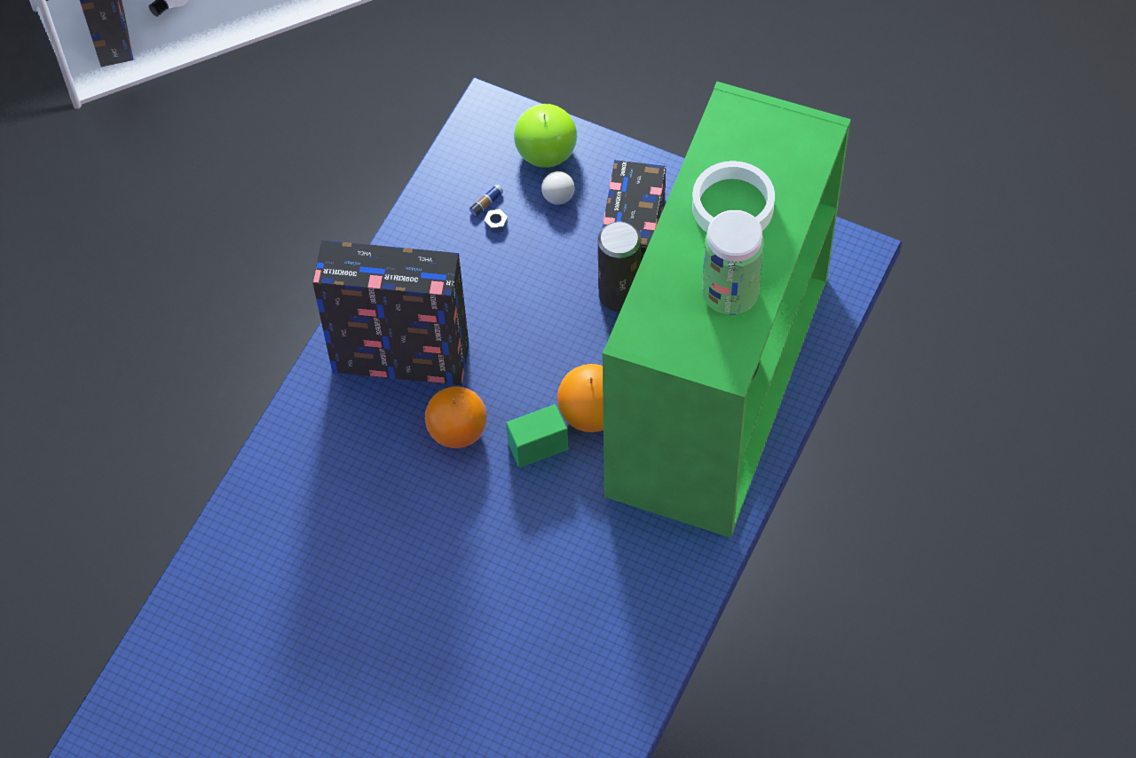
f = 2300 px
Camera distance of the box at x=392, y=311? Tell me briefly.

The camera is separated from the box at x=392, y=311 by 8.9 feet.

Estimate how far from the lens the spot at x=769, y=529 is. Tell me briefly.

Relative to the camera, the spot at x=769, y=529 sits at a depth of 11.8 feet.

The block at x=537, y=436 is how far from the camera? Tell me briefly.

The distance between the lens and the block at x=537, y=436 is 9.1 feet.

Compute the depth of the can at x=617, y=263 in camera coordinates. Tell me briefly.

From the lens, the can at x=617, y=263 is about 9.2 feet away.

